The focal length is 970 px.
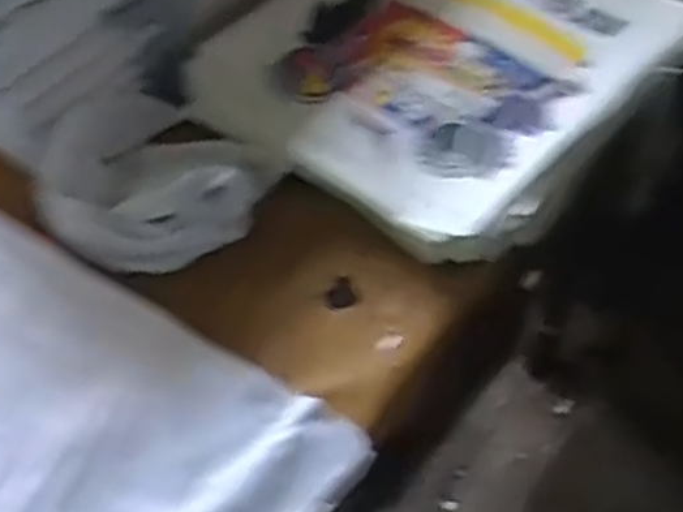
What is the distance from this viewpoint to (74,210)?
0.817 meters

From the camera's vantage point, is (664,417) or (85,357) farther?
(664,417)

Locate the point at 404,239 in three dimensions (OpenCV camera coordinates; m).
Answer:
(0.052, -0.014, 0.802)

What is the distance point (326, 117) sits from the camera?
34.37 inches

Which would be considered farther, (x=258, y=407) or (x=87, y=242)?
(x=87, y=242)

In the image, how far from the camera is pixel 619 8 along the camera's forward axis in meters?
0.964

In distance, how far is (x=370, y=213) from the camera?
0.816 meters

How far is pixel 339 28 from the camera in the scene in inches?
37.14

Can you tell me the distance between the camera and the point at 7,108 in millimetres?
854

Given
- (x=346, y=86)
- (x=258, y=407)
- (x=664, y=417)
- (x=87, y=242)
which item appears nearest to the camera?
(x=258, y=407)

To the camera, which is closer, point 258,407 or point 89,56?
point 258,407

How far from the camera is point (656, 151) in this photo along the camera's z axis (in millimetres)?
1498

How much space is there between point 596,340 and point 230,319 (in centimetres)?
88.0

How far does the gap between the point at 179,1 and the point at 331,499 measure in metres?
0.511

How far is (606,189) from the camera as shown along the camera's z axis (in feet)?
5.054

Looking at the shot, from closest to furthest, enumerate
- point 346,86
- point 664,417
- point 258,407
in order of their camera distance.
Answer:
point 258,407 → point 346,86 → point 664,417

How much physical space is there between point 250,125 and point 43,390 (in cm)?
30.9

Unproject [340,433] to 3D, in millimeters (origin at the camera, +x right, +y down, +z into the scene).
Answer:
(0, 128, 703)

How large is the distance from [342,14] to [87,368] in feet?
1.415

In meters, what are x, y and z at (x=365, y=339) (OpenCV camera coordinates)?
(0.020, 0.069, 0.803)

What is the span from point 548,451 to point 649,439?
15.5 centimetres

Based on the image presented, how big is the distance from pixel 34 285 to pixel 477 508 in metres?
0.858

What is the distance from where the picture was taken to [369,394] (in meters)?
0.730
